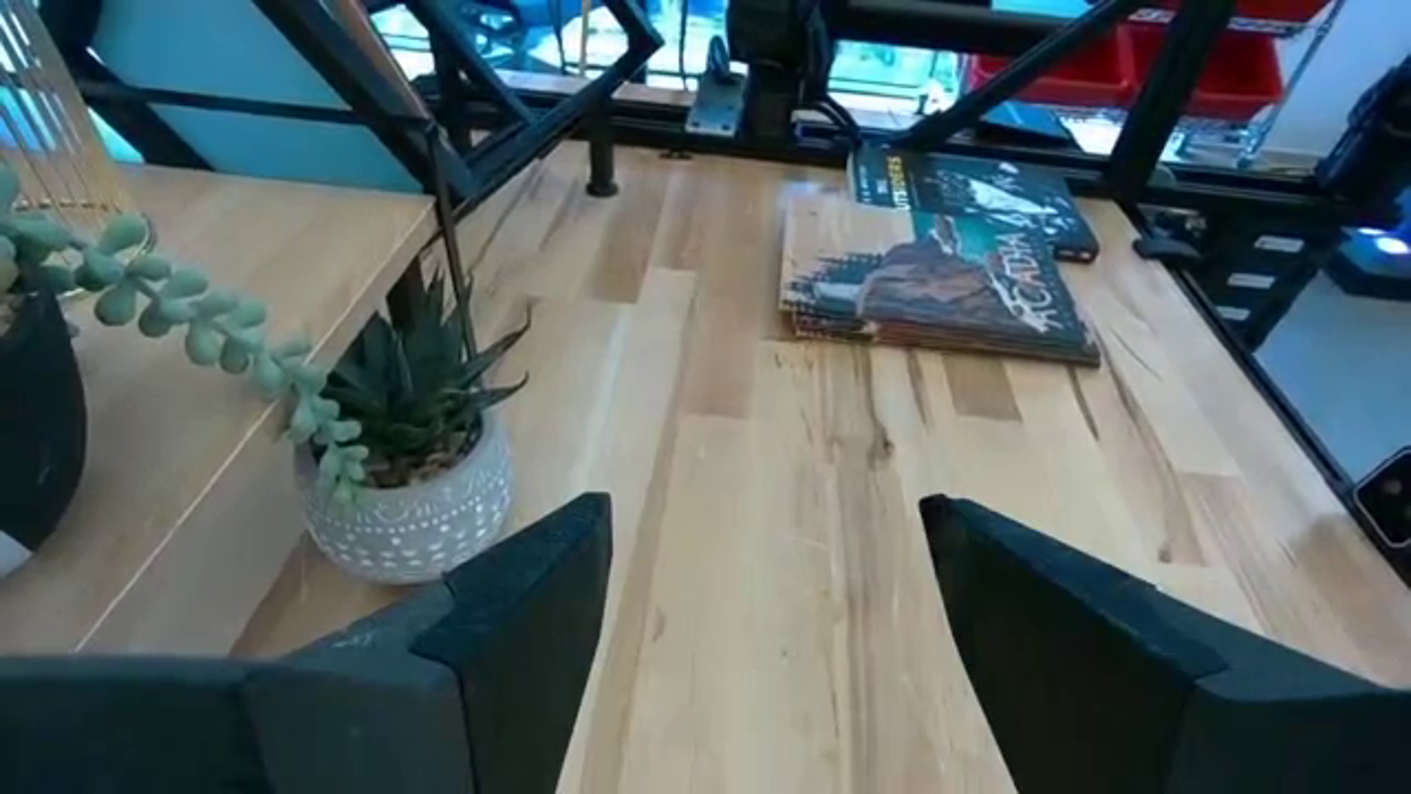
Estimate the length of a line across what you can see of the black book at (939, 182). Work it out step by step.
True size ≈ 22.8 cm
Edges: (851, 157), (1085, 224)
Apparent size = √((1085 − 851)² + (224 − 157)²) = 243 px
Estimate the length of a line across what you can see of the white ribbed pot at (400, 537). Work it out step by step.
True size ≈ 9.0 cm
Edges: (308, 525), (509, 486)
Apparent size = √((509 − 308)² + (525 − 486)²) = 205 px
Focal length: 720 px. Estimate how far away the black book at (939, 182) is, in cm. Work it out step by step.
Depth = focal length × true size / apparent size = 720 × 22.8 / 243 = 67.6 cm
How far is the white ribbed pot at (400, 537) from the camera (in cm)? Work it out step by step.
Depth = focal length × true size / apparent size = 720 × 9.0 / 205 = 31.6 cm
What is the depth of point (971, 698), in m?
0.326
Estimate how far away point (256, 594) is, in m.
0.338
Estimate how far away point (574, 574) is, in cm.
8.5
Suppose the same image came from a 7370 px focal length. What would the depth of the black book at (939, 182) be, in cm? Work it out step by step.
Depth = focal length × true size / apparent size = 7370 × 22.8 / 243 = 691.5 cm
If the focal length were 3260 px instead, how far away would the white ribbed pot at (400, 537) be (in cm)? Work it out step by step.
Depth = focal length × true size / apparent size = 3260 × 9.0 / 205 = 143.1 cm
